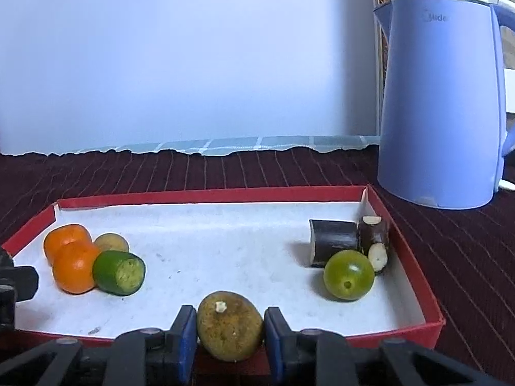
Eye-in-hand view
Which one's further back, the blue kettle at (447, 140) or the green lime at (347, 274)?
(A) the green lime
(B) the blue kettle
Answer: B
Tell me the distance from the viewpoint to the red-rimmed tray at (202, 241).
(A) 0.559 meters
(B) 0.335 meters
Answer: B
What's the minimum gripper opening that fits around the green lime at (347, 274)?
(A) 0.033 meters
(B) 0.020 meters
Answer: A
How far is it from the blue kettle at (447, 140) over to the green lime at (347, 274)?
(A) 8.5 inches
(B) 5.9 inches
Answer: A
